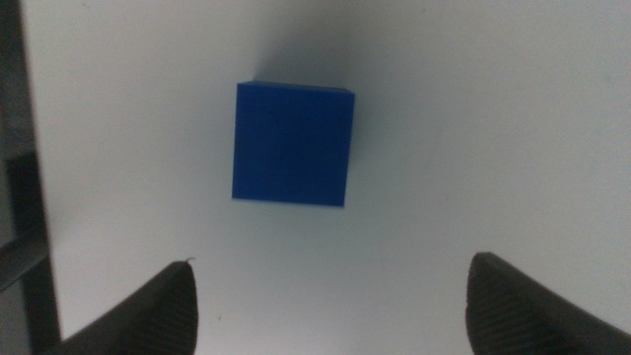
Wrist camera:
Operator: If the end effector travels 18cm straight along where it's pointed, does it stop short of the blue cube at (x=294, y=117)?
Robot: no
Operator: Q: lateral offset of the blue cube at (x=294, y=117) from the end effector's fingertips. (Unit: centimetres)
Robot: left by 1.3
